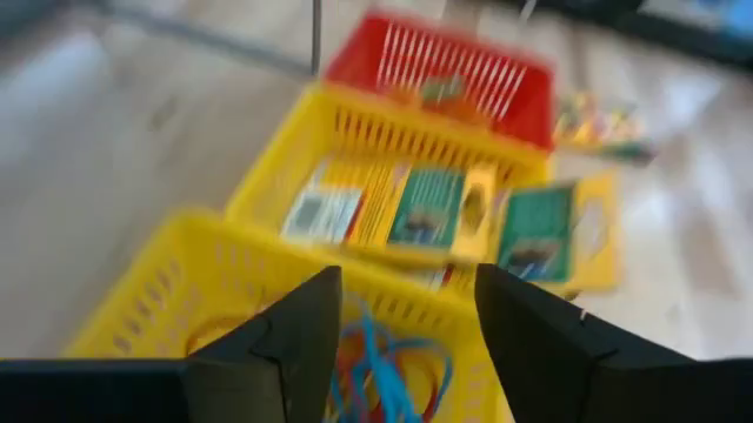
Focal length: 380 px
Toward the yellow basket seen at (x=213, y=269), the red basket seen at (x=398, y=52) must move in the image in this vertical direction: down.
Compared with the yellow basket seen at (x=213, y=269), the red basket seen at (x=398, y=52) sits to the right in the photo.
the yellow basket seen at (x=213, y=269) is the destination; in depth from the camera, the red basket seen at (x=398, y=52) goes closer
